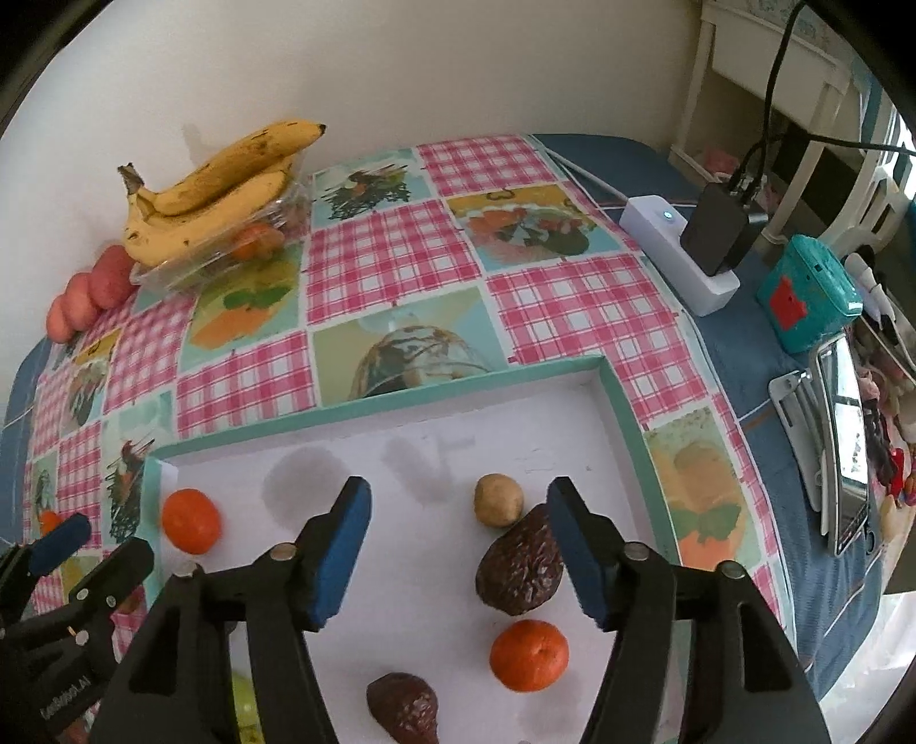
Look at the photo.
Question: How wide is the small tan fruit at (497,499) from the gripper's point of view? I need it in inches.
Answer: 0.9 inches.

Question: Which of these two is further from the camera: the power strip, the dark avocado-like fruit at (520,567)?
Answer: The power strip.

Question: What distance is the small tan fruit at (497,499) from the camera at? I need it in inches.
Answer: 6.1 inches.

